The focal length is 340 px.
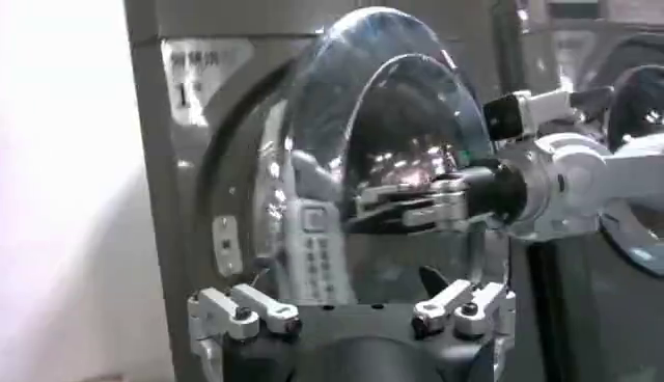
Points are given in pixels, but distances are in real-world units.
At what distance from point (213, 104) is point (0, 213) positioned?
978mm

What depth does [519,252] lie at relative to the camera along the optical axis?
79.2cm

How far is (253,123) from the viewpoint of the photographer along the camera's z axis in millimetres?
512

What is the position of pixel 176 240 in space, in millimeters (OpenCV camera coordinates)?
(-223, 64, 488)

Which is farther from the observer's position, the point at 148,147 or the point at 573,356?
the point at 573,356

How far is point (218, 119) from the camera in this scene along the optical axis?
0.49 metres

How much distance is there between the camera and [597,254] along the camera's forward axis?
79.4cm

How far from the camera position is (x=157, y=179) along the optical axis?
1.588ft

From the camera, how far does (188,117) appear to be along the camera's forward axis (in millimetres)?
480

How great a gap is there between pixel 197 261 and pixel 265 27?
364mm

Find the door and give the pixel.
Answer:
(405, 134)

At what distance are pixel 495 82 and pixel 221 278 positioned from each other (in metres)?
0.69

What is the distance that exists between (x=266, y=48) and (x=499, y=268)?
0.58 meters

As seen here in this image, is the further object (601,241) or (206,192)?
(601,241)

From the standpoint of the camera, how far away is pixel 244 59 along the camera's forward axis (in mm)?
504

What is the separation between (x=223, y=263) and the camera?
495 millimetres

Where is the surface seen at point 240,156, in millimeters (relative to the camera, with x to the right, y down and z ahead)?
(-137, -58, 506)
